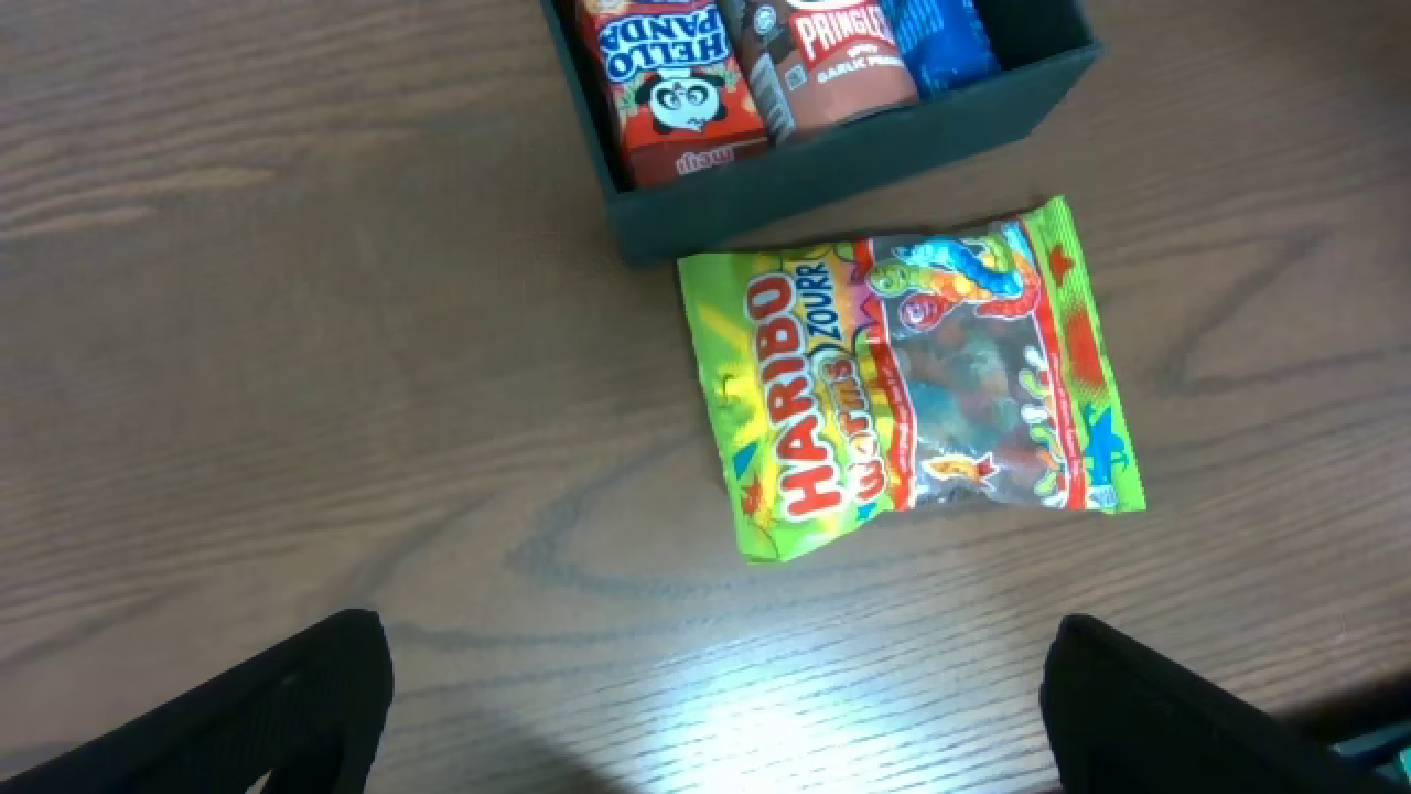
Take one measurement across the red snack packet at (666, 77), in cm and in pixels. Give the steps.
Physical span ≈ 5.4 cm
Endpoints: (611, 96), (732, 55)
Span in the image = √((732 − 611)² + (96 − 55)²) = 128 px
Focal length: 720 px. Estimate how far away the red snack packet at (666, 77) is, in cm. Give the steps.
Distance = focal length × physical span / span in the image = 720 × 5.4 / 128 = 30.4 cm
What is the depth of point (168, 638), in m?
0.324
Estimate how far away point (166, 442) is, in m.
0.334
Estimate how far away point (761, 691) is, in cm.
31.8
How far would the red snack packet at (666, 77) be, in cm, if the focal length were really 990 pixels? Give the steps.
Distance = focal length × physical span / span in the image = 990 × 5.4 / 128 = 41.8 cm
